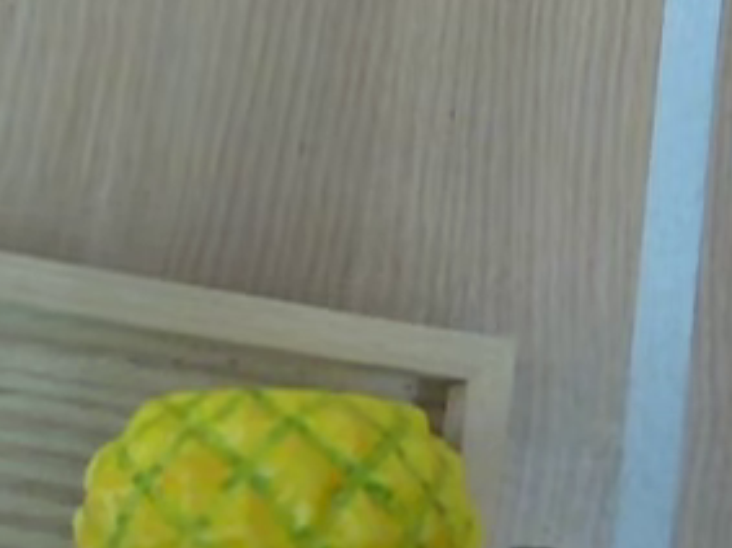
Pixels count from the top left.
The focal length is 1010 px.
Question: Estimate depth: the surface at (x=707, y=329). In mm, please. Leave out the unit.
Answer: 200

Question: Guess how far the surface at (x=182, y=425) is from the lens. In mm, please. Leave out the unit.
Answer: 132

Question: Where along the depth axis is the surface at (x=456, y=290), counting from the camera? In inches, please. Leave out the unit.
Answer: 7.6

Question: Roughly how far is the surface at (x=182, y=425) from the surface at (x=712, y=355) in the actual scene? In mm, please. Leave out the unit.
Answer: 114

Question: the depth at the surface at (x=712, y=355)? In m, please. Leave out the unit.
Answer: 0.199

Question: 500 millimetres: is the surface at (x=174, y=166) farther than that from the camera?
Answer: no

